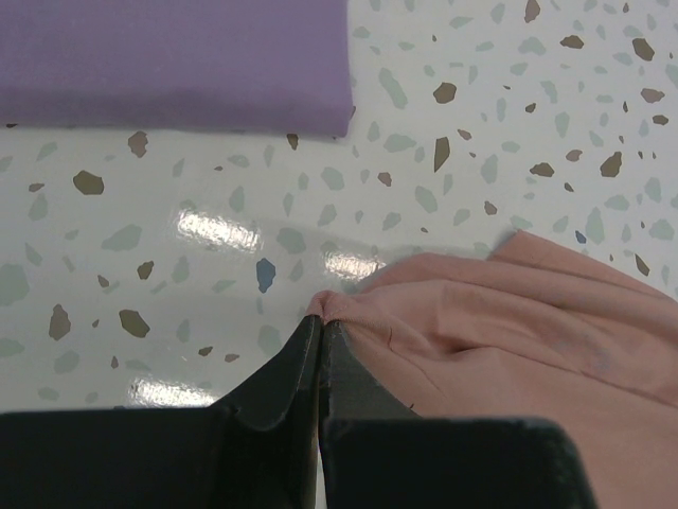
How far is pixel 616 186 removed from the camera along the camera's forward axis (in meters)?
0.309

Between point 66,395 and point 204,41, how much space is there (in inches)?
8.91

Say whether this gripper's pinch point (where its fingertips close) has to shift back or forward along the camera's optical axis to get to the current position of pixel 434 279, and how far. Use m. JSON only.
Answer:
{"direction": "forward", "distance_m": 0.109}

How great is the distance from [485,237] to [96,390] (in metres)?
0.269

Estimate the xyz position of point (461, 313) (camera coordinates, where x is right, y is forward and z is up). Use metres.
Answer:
(0.072, 0.259, -0.035)

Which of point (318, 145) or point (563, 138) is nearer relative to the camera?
point (318, 145)

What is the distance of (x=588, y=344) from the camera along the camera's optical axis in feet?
0.880

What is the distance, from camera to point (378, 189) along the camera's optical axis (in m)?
0.282

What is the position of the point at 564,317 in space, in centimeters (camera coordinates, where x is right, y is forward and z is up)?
(14.2, 26.7, -3.9)

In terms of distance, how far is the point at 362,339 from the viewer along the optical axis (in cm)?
24.2

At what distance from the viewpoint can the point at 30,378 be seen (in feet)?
0.788

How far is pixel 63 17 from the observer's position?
0.771ft

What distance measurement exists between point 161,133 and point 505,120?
240 millimetres

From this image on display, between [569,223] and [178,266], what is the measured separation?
0.274 metres

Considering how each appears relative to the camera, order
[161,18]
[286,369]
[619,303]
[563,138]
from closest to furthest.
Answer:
[286,369]
[161,18]
[619,303]
[563,138]

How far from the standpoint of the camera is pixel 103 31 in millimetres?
238

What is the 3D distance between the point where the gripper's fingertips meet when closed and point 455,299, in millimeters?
132

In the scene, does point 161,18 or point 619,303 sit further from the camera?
point 619,303

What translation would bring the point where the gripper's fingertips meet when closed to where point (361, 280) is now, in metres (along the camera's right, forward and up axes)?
(0.019, 0.126, 0.010)

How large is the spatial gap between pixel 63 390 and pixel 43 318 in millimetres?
44

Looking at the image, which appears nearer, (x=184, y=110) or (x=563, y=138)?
(x=184, y=110)

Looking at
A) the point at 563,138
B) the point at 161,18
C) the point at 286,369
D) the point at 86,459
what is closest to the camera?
the point at 86,459

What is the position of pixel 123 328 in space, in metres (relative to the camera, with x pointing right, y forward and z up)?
(-0.136, 0.250, -0.043)

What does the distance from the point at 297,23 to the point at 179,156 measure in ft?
0.367

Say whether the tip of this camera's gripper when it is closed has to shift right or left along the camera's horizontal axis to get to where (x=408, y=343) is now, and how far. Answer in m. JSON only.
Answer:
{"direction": "right", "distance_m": 0.046}

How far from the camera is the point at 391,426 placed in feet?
0.107

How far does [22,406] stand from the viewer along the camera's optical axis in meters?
0.238
